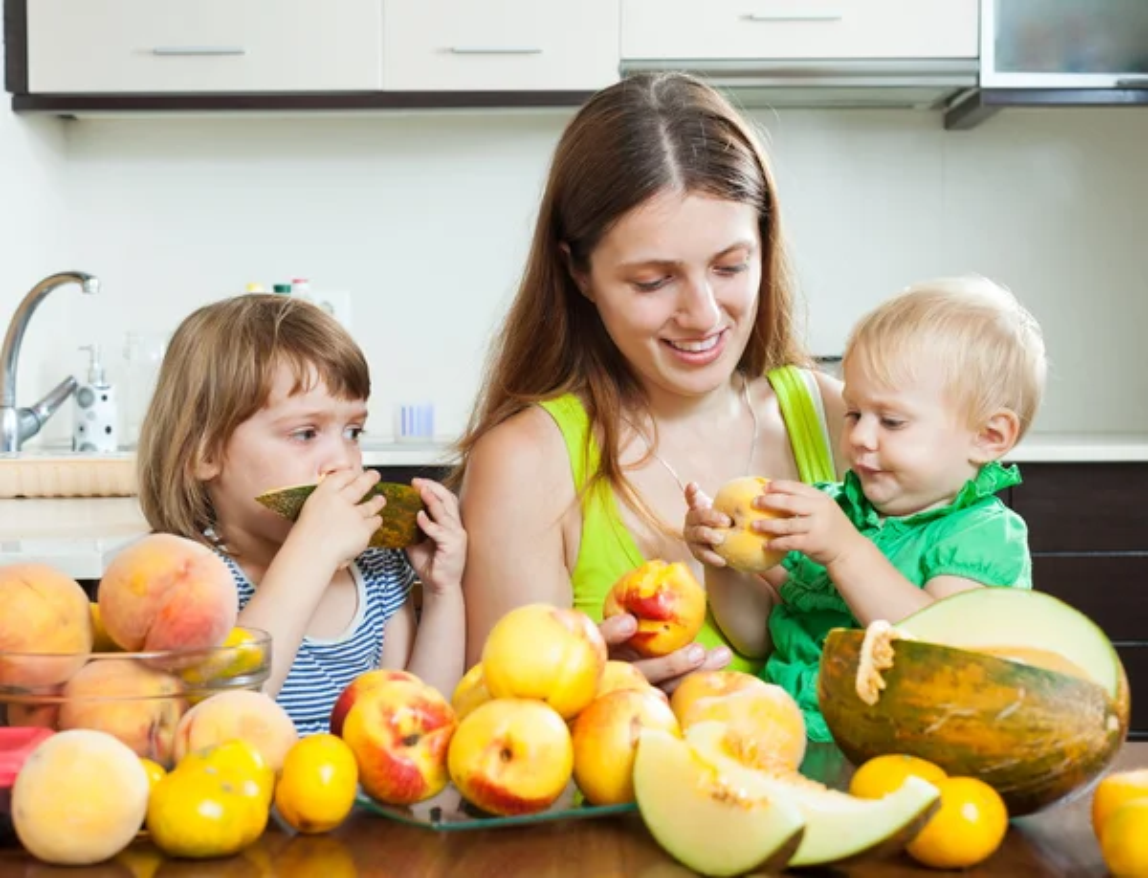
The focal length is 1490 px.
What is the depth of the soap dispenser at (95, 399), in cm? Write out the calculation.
Opposite edges: (96, 346), (91, 453)
True size ≈ 24.2 cm
Size in pixels = √((96 - 91)² + (453 - 346)²) = 107 px
Distance = focal length · true size / size in pixels = 1490 · 24.2 / 107 = 337.0 cm
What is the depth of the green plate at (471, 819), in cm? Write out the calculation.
Opposite edges: (364, 811), (635, 803)
True size ≈ 14.8 cm
Size in pixels = √((635 - 364)² + (811 - 803)²) = 271 px
Distance = focal length · true size / size in pixels = 1490 · 14.8 / 271 = 81.4 cm
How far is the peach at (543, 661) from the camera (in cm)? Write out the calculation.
Opposite edges: (485, 642), (602, 676)
True size ≈ 6.7 cm
Size in pixels = √((602 - 485)² + (676 - 642)²) = 122 px
Distance = focal length · true size / size in pixels = 1490 · 6.7 / 122 = 81.8 cm
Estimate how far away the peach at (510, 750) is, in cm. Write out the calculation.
Opposite edges: (447, 757), (573, 757)
True size ≈ 6.6 cm
Size in pixels = 573 - 447 = 126 px
Distance = focal length · true size / size in pixels = 1490 · 6.6 / 126 = 78.0 cm
